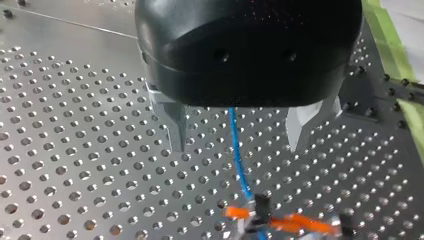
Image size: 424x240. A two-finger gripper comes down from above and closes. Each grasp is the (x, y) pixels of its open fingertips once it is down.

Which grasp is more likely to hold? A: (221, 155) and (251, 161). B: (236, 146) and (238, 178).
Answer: A

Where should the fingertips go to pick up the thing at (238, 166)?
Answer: [[221, 161], [253, 163]]

